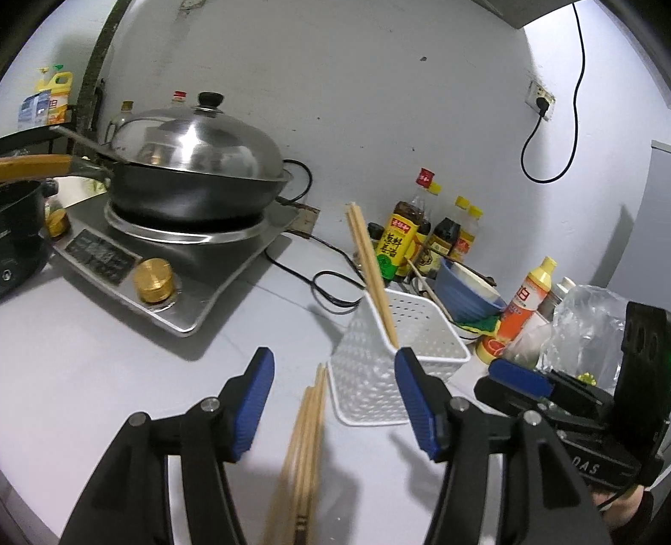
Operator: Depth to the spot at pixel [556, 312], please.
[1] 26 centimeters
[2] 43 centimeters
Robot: 1
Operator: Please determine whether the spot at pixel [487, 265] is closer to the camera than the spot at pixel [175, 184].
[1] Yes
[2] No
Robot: 2
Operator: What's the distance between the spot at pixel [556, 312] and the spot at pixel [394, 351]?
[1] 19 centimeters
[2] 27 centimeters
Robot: 2
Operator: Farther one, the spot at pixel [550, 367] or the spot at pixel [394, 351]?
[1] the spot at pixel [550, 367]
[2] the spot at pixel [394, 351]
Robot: 1
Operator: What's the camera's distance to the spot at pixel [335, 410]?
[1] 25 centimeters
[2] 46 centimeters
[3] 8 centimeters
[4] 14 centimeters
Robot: 1
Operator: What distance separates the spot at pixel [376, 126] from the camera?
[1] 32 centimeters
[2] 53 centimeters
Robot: 2
